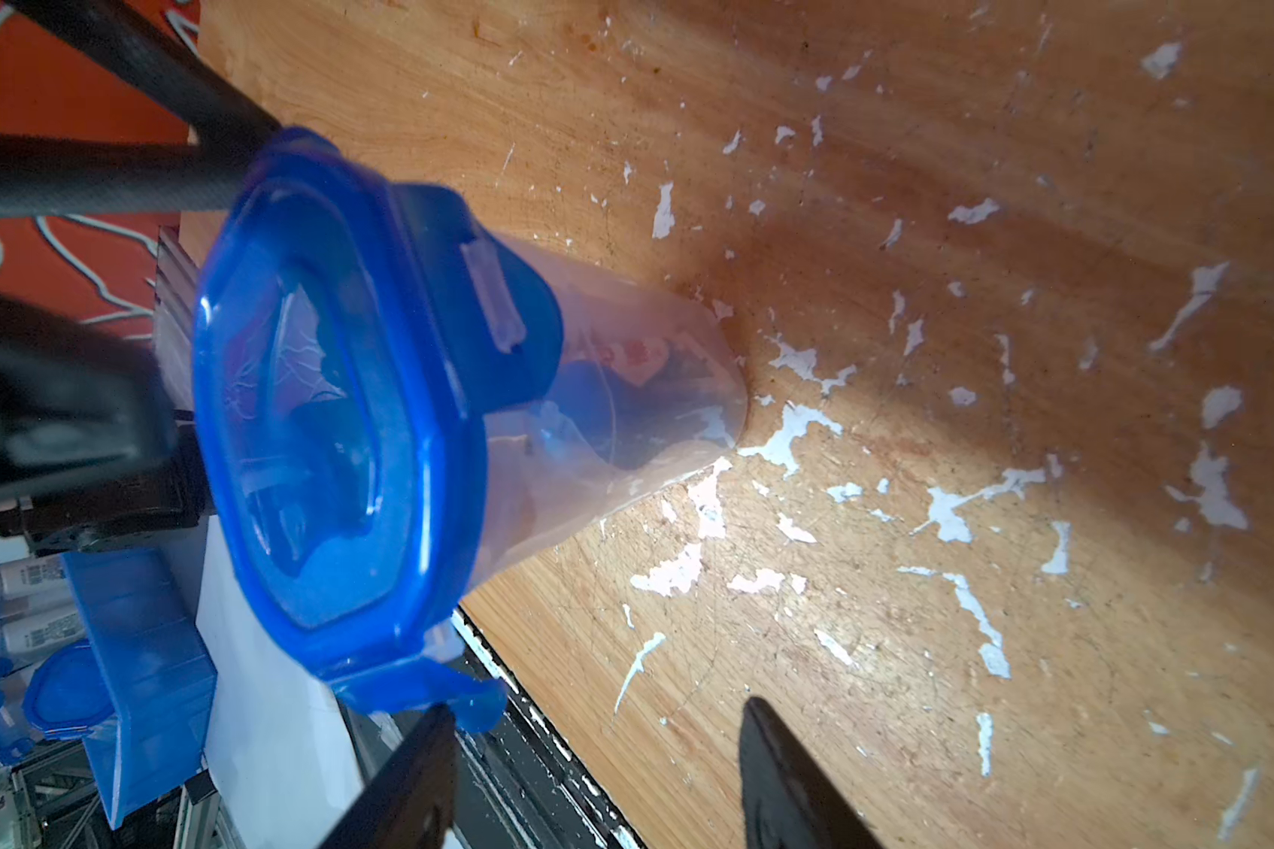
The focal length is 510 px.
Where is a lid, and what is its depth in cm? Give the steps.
Position in the image: (66, 700)
Edges: (48, 658), (80, 735)
Apparent size = √((80 − 48)² + (735 − 658)²) = 83 px
Real size ≈ 8.2 cm
Depth = focal length × real size / apparent size = 510 × 8.2 / 83 = 50.4 cm
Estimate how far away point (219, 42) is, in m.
0.41
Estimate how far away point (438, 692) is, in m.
0.08
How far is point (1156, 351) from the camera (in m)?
0.13
